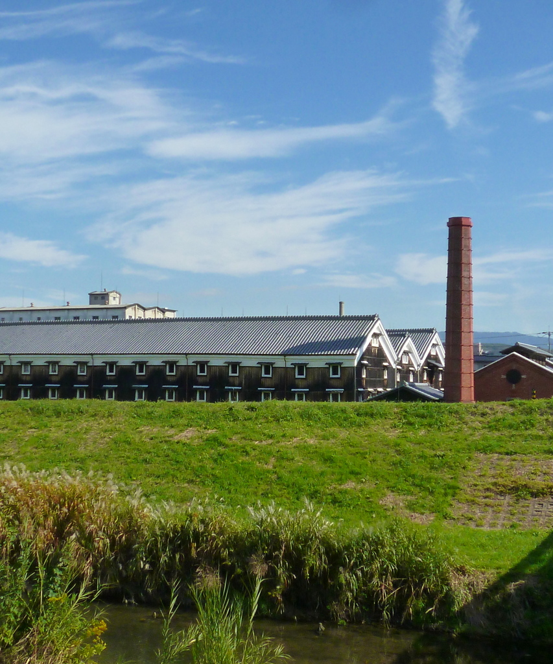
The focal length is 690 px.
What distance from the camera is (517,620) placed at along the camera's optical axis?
15.2 meters

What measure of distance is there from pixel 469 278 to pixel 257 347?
15728 millimetres

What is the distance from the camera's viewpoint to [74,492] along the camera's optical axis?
18.5 m

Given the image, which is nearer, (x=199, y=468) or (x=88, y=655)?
(x=88, y=655)

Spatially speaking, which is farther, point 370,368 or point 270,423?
point 370,368

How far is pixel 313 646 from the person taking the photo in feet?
49.8

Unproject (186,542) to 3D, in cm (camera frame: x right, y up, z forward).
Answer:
(-230, -538, 1759)

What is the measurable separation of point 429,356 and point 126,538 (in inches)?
1887

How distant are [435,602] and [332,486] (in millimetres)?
8777

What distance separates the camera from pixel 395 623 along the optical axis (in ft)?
52.4

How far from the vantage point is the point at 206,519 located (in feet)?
58.6

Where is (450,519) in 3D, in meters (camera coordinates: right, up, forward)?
(5.50, -5.90, 21.70)

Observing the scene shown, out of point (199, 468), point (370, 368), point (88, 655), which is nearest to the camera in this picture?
point (88, 655)

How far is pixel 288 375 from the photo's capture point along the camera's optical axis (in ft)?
155

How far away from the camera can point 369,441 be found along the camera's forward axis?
28.3 meters

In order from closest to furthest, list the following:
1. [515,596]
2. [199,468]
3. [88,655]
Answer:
1. [88,655]
2. [515,596]
3. [199,468]

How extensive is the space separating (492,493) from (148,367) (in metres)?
32.4

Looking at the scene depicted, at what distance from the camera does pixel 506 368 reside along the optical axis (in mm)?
49062

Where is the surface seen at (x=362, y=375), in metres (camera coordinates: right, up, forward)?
(5.81, -2.97, 46.69)

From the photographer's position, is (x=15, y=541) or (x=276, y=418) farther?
(x=276, y=418)

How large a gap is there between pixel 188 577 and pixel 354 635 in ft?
14.4

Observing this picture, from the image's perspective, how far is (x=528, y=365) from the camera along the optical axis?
159ft

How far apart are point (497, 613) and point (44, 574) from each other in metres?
9.85
